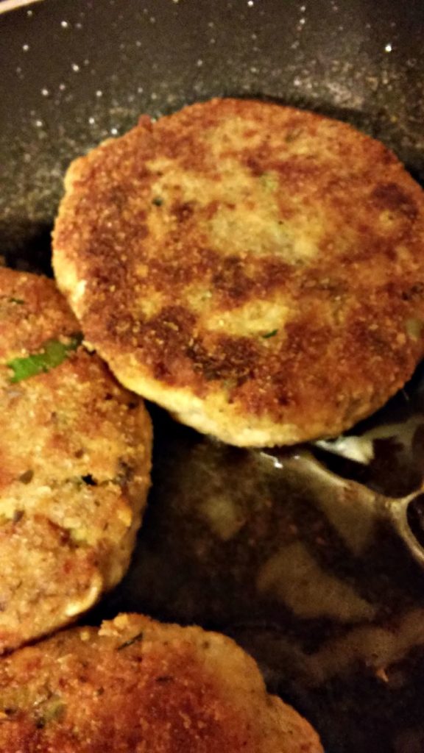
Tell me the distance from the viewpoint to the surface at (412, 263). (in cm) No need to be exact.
22 cm.

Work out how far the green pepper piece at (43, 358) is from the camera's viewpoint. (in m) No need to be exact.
0.22 m.

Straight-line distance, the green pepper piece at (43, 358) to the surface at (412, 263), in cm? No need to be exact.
8 cm.

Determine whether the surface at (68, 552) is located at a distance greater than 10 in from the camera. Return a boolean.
False

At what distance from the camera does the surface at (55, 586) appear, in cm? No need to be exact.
20 cm.

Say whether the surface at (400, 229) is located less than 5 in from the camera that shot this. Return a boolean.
False

